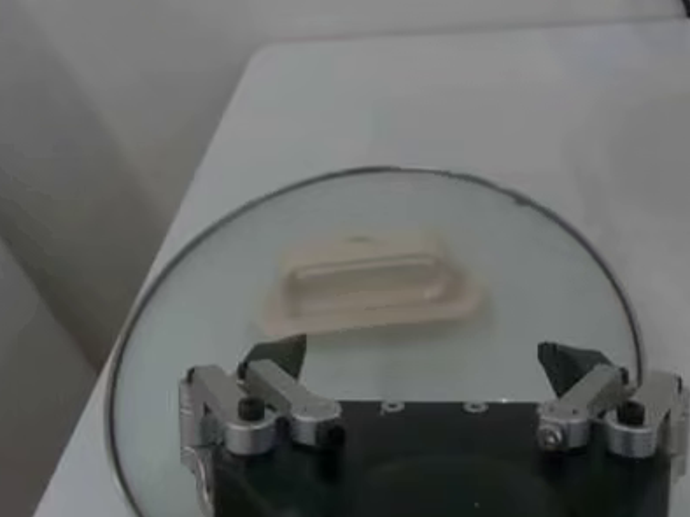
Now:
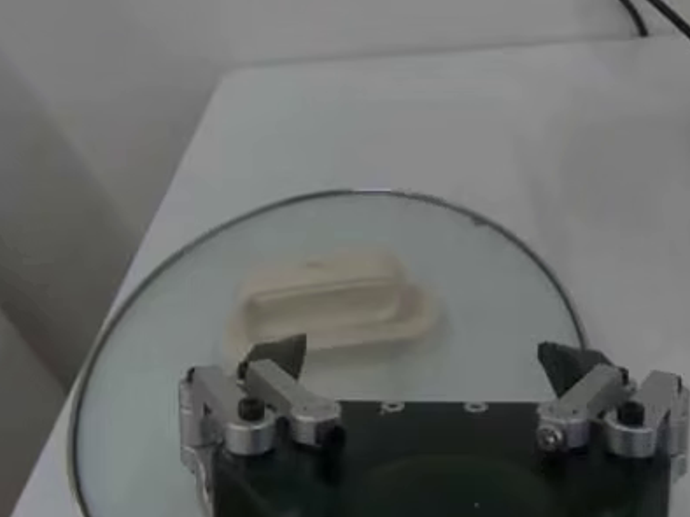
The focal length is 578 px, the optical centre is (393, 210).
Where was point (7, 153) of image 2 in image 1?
[40, 126]
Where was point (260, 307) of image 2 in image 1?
[301, 282]
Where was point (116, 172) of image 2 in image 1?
[147, 148]
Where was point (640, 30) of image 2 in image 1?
[687, 11]
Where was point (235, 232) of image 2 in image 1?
[271, 207]
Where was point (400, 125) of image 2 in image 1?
[438, 103]
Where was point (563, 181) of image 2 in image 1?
[609, 163]
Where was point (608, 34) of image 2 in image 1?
[654, 15]
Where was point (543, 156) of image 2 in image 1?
[588, 138]
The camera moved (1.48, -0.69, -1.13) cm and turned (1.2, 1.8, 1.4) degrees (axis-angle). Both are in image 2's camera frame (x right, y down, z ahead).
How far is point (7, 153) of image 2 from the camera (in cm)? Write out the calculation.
In image 1: (40, 126)
Lens distortion: small
With the camera's turn undone = (40, 126) rotated by (-1.2, -1.8, -1.4) degrees = (14, 146)
Parallax in x = 14 - 7 = 7 px, too small to triangulate
Depth ≈ 65.3 cm
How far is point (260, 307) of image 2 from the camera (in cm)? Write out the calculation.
In image 1: (301, 282)
Lens distortion: small
With the camera's turn undone = (301, 282) rotated by (-1.2, -1.8, -1.4) degrees = (284, 297)
Parallax in x = 284 - 260 = 24 px
Pixels from centre = 284 - 393 = -109 px
Depth = (focal length * move right - pixels from centre * move ahead) / parallax = (578 * 1.48 - (-109) * (-1.13)) / 24 = (855.44 - 123.17) / 24 = 732.27 / 24 = 30.5 cm
